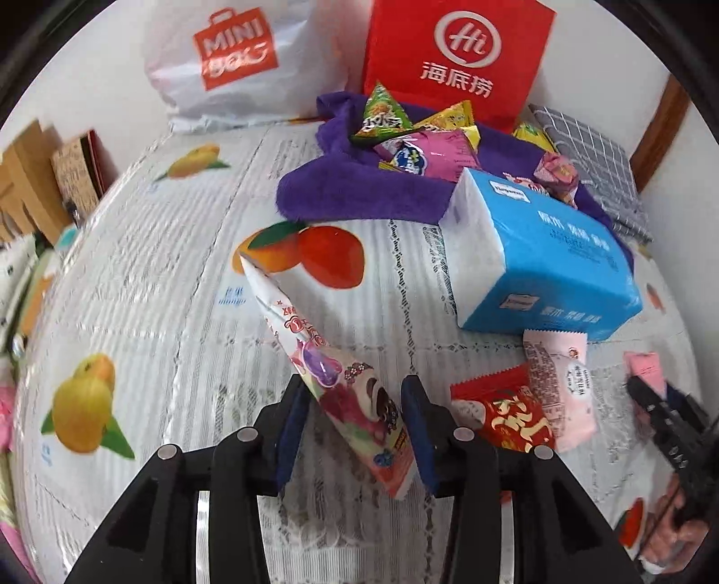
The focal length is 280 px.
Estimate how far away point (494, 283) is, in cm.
11.8
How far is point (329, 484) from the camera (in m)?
0.102
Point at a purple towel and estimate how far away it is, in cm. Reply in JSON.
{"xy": [340, 185], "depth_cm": 16.5}
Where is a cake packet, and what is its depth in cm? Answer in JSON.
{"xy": [345, 386], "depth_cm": 9.9}
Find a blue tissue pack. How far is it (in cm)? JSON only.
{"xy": [530, 262], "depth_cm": 11.0}
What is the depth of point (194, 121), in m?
0.245
